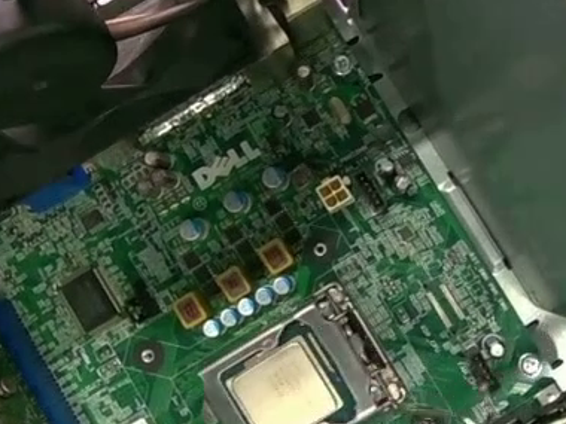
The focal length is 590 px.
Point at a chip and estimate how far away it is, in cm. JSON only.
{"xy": [88, 296], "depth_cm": 21.8}
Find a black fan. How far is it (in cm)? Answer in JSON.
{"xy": [21, 76], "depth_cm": 12.1}
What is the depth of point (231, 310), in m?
0.213
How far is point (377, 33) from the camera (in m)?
0.211
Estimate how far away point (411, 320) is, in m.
0.220
